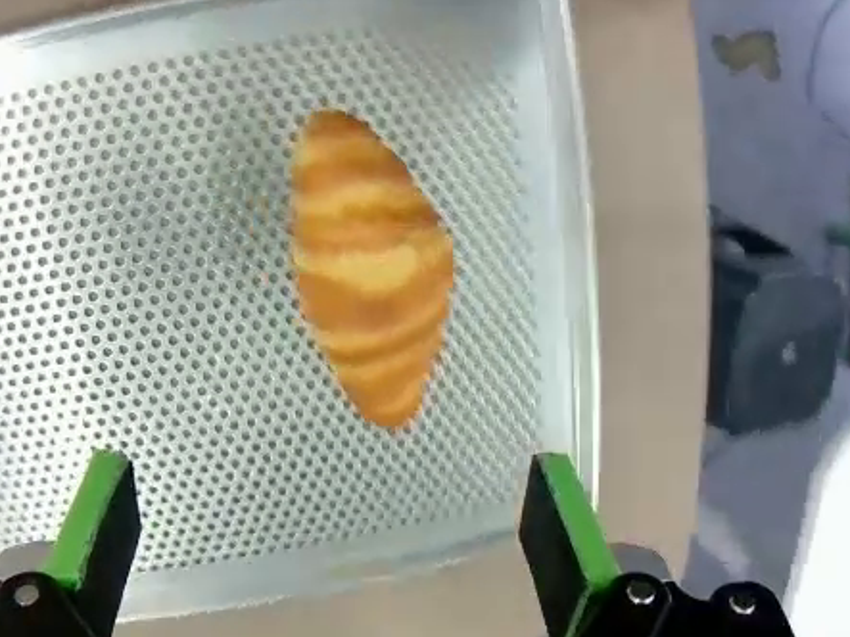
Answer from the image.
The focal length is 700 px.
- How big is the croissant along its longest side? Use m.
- It's about 0.130 m long.
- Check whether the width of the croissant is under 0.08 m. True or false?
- true
